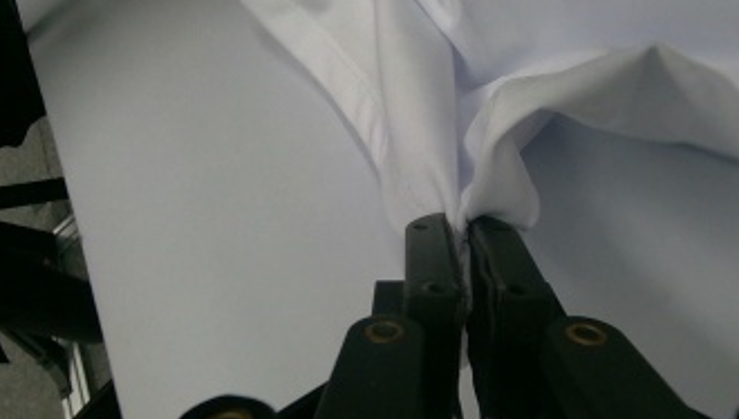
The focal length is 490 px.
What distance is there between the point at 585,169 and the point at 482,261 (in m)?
0.06

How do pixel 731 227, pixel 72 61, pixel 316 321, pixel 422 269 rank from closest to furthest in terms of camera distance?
pixel 422 269
pixel 731 227
pixel 316 321
pixel 72 61

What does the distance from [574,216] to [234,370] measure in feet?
0.39

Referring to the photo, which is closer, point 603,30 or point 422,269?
point 422,269

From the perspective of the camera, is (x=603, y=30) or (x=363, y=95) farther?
(x=363, y=95)

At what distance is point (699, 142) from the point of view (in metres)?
0.11

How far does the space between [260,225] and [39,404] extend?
144.6 cm

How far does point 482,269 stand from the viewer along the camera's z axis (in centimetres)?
8.3

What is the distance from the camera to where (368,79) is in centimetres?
16.6

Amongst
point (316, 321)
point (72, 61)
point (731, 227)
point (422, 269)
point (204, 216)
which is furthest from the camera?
point (72, 61)

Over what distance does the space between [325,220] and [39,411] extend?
1469 mm

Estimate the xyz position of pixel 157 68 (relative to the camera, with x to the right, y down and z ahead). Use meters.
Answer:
(-0.095, -0.064, 0.228)

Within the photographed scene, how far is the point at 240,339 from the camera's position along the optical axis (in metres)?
0.17

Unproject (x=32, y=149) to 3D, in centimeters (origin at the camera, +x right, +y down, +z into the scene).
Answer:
(-96.2, -17.3, 146.7)

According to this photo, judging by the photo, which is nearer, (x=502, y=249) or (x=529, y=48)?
(x=502, y=249)

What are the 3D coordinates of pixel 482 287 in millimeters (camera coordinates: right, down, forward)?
(19, 13, 81)

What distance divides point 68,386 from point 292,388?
1.33 metres

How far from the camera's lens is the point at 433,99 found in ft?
0.42

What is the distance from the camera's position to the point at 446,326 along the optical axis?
0.241ft

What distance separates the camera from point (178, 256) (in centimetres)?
19.2

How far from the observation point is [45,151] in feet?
4.86

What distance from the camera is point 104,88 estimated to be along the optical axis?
0.24m

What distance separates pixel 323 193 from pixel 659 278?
104 mm
